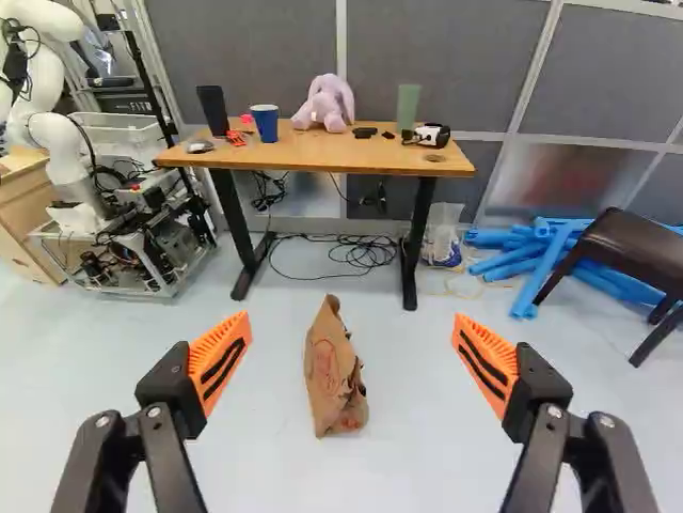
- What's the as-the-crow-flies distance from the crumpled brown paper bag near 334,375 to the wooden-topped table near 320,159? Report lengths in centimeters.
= 71.2
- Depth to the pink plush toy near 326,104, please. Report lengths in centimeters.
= 107.1
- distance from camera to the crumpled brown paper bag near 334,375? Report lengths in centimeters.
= 80.8
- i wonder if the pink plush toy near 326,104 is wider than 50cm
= No
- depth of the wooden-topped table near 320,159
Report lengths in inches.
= 34.3
